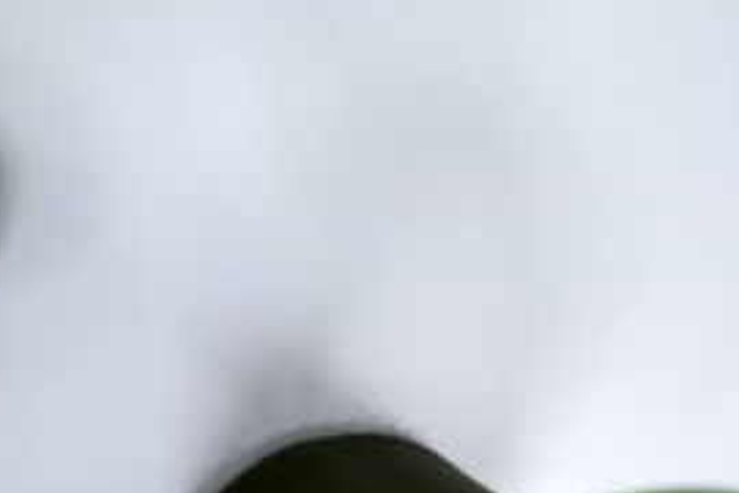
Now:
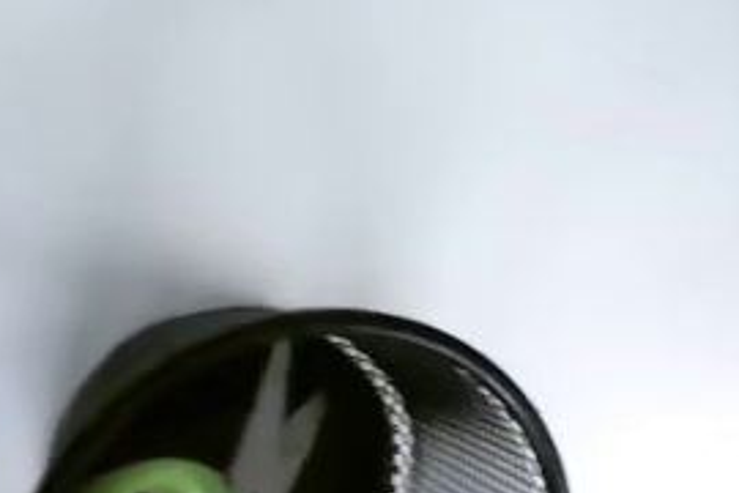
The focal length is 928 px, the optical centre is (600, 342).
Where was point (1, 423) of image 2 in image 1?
[141, 487]
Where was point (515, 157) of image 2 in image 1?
[655, 338]
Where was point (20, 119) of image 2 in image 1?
[258, 207]
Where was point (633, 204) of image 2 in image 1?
out of view
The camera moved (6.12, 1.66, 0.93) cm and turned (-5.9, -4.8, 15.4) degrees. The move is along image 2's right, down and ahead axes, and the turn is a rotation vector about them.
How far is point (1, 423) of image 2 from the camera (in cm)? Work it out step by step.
In image 1: (141, 487)
Lens distortion: small
Without the rotation = (141, 487) rotated by (5.9, 4.8, -15.4) degrees = (279, 488)
Shift in x = 279 - 1 = 278 px
Pixels from centre = 279 - 600 = -321 px
Depth = (focal length · move right - pixels from centre · move ahead) / shift = (928 · 6.12 - (-321) · 0.93) / 278 = (5679.36 - (-298.53)) / 278 = 5977.89 / 278 = 21.5 cm
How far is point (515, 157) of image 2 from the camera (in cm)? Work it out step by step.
In image 1: (655, 338)
Lens distortion: small
Without the rotation = (655, 338) rotated by (5.9, 4.8, -15.4) degrees = (717, 217)
Shift in x = 717 - 515 = 202 px
Pixels from centre = 717 - 600 = 117 px
Depth = (focal length · move right - pixels from centre · move ahead) / shift = (928 · 6.12 - 117 · 0.93) / 202 = (5679.36 - 108.81) / 202 = 5570.55 / 202 = 27.6 cm
